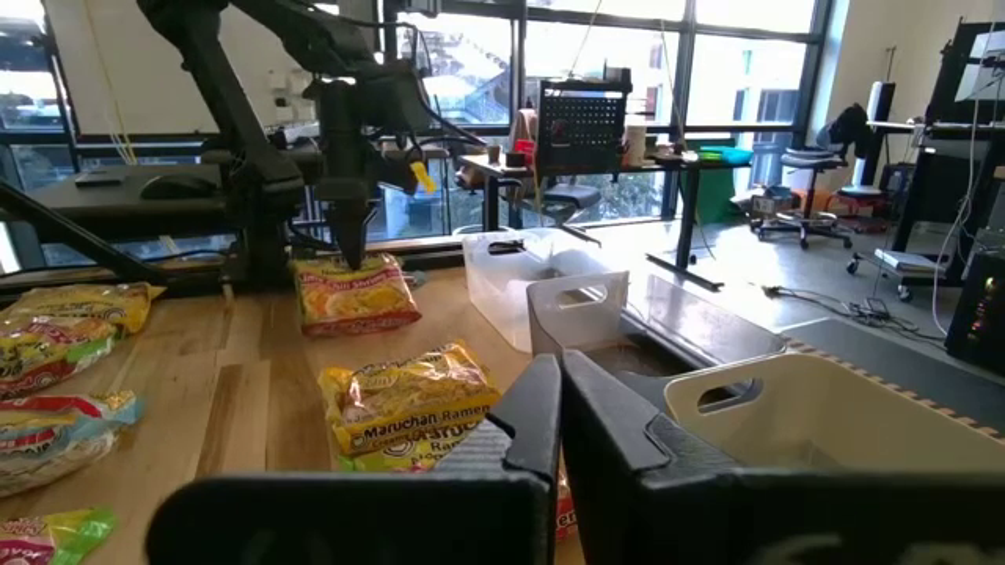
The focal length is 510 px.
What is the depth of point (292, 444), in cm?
38.3
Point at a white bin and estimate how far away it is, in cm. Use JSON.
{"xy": [818, 418], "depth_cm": 35.3}
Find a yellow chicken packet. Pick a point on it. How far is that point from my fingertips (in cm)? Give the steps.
Where the fingertips would meet: at (562, 374), depth ≈ 10.9 cm
Yellow chicken packet: at (393, 400), depth ≈ 38.4 cm
Forward = object depth - fingertip depth = 38.4 - 10.9 = 27.5 cm
Right of the fingertips ≈ -10.0 cm
Down from the fingertips ≈ 6.7 cm
Total distance = √(forward² + right² + down²) = √(27.5² + (-10.0)² + 6.7²) = 30.0 cm
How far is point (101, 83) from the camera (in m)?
2.410
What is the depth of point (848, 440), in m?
0.336
